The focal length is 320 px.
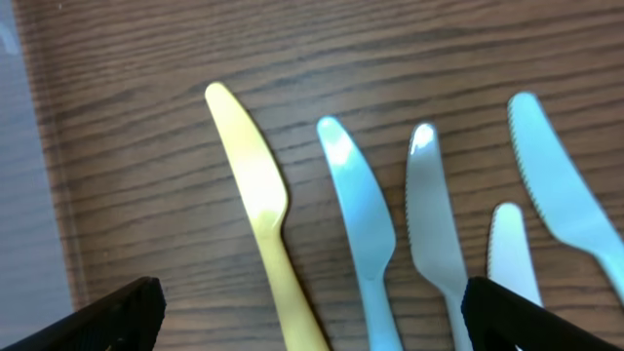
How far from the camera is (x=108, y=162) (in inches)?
6.71

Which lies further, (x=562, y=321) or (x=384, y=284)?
(x=384, y=284)

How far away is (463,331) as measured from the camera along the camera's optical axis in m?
0.16

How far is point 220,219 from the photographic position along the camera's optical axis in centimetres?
16.6

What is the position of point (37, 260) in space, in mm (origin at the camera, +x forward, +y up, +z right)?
(176, -49, -153)

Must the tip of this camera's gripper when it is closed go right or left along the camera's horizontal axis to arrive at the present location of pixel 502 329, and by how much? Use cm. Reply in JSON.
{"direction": "right", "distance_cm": 4.7}

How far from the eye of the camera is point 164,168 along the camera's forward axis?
0.550 feet

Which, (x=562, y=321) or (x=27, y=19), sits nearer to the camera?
(x=562, y=321)

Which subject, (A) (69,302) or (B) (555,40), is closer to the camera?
(B) (555,40)

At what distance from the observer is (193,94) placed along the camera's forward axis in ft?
0.54

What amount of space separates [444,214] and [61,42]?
0.720ft

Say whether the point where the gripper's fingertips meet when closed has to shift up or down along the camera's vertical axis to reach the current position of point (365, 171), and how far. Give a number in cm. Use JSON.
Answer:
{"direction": "up", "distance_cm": 3.6}

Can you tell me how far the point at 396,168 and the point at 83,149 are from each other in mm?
168

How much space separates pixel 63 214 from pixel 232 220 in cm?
9.7

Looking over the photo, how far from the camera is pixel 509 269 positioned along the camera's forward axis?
0.501 ft

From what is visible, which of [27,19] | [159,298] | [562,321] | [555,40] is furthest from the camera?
[27,19]

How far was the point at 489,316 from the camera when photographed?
3.17 inches

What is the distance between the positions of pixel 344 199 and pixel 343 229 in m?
0.02

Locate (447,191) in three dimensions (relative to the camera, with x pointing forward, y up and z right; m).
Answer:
(0.154, -0.008, 0.067)

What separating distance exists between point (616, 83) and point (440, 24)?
84mm

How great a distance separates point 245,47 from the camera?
0.523ft

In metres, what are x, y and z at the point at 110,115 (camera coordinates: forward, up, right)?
(0.169, 0.032, -0.107)

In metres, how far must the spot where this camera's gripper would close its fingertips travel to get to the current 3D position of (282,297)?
0.08

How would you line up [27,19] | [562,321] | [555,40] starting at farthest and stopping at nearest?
[27,19]
[555,40]
[562,321]

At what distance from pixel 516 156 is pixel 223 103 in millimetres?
146

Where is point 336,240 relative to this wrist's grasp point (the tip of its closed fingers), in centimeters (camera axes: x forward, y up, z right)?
(6.6, 0.1, 1.4)

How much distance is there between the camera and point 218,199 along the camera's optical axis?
0.544ft
